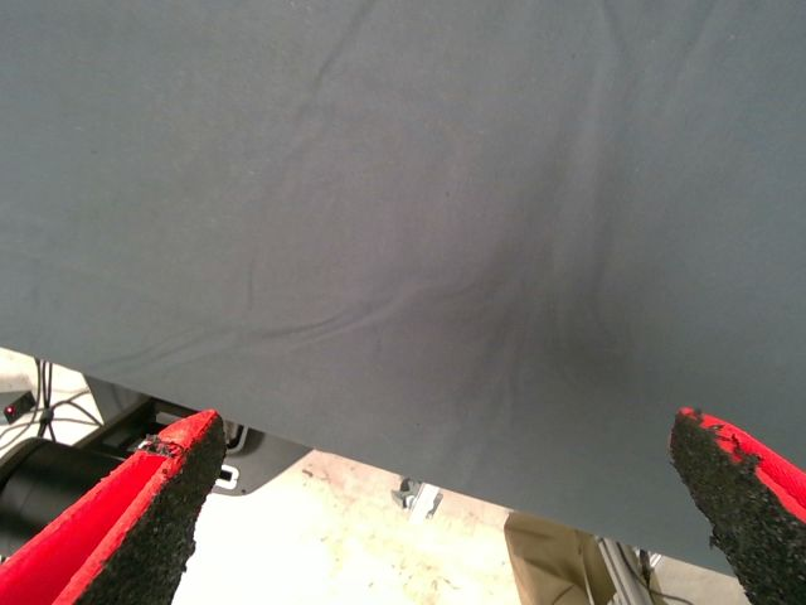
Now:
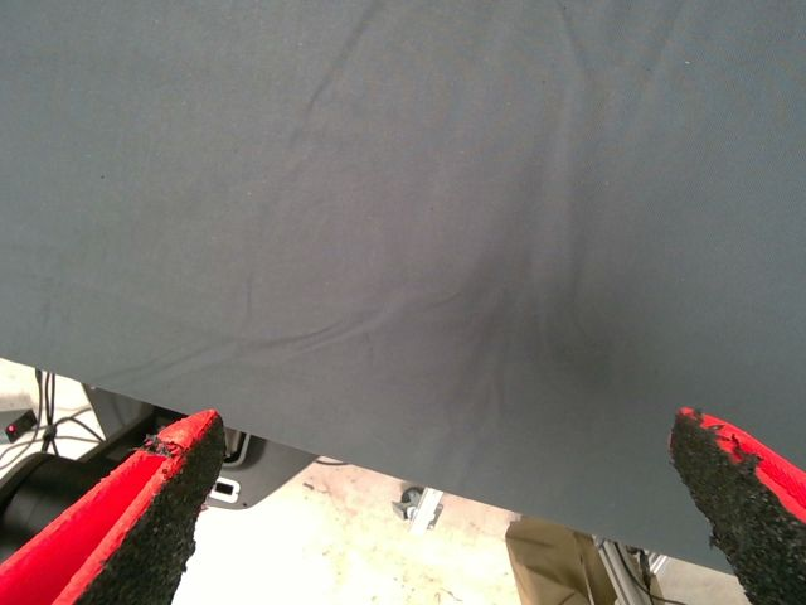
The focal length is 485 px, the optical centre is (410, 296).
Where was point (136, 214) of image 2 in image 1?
[130, 193]
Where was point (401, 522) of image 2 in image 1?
[399, 510]
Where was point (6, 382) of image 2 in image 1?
[5, 363]
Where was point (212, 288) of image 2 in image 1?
[211, 273]
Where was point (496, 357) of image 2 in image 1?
[511, 352]
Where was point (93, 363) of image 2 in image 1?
[85, 351]
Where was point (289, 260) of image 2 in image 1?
[293, 245]
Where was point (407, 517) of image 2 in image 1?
[406, 506]
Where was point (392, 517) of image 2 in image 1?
[391, 505]
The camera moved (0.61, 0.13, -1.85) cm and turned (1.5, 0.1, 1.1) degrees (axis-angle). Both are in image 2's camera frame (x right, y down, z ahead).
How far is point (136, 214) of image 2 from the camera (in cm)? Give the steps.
In image 1: (130, 193)
Lens distortion: small
Corrected for the turn = (130, 193) rotated by (-1.5, -0.1, -1.1) degrees = (128, 211)
Disparity in x = 128 - 136 = -8 px, too small to triangulate
Depth ≈ 28.6 cm
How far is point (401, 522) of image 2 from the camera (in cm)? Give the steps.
In image 1: (399, 510)
Lens distortion: small
Corrected for the turn = (399, 510) rotated by (-1.5, -0.1, -1.1) degrees = (402, 526)
Disparity in y = 526 - 522 = 4 px, too small to triangulate
Depth ≈ 141.4 cm
